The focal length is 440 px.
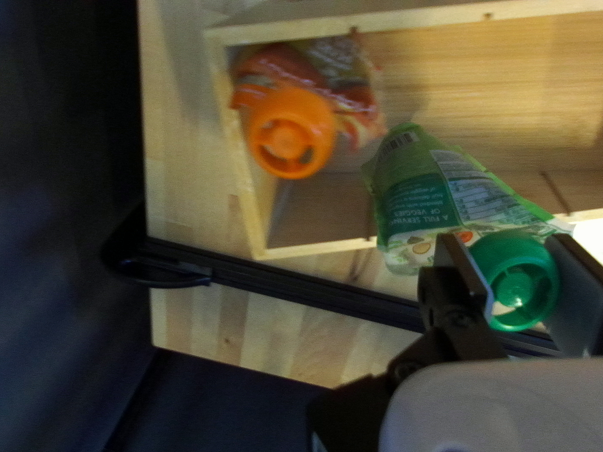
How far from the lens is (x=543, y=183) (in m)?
0.296

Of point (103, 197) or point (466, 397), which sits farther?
point (103, 197)

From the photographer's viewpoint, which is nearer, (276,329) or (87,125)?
(276,329)

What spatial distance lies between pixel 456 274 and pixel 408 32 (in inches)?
8.16

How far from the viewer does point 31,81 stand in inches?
17.12

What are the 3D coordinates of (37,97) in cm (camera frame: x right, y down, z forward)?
(-25.6, -12.5, 44.6)

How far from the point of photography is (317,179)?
13.31 inches

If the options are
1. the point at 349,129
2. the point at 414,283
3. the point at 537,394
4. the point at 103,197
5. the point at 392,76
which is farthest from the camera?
the point at 103,197

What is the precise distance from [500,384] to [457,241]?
74 mm

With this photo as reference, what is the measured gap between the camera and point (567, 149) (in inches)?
11.82

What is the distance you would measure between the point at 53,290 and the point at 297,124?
0.487m

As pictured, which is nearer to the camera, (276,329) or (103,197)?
(276,329)

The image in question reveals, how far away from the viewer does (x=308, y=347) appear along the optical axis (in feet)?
1.537

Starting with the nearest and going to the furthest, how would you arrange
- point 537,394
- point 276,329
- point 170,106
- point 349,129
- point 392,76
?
1. point 537,394
2. point 349,129
3. point 392,76
4. point 170,106
5. point 276,329

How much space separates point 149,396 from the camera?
2.396 feet

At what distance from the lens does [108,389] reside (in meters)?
0.720

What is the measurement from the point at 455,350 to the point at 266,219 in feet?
0.570

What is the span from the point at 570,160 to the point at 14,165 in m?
0.484

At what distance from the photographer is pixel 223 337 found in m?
0.483

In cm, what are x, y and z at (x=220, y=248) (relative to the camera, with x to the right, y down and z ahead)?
(-7.4, 2.1, 41.4)

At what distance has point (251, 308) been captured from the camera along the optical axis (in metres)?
0.452

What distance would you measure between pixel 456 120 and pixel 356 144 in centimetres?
15.2

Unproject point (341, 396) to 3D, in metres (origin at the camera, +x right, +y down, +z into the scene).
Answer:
(0.009, 0.039, 0.100)
